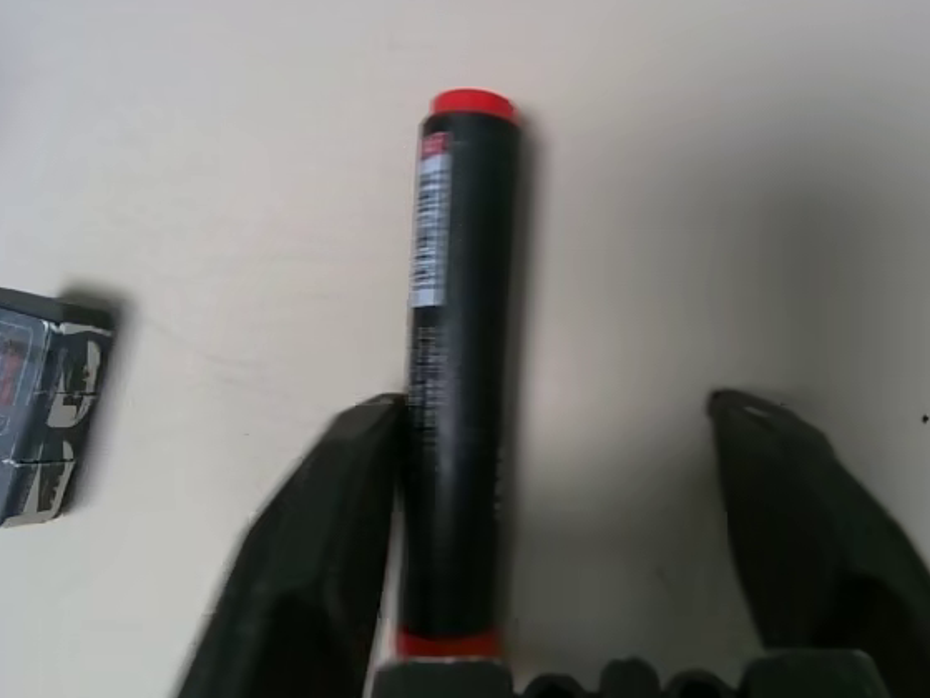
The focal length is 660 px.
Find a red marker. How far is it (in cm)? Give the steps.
Location: (457, 381)
Edges: (409, 372), (517, 377)
Apparent size = sqrt((517 - 409)^2 + (377 - 372)^2) = 108 px
Physical size: about 2.0 cm
Depth = focal length * physical size / apparent size = 660 * 2.0 / 108 = 12.2 cm
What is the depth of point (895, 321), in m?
0.11
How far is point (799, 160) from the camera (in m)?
0.12
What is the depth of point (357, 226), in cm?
12.4
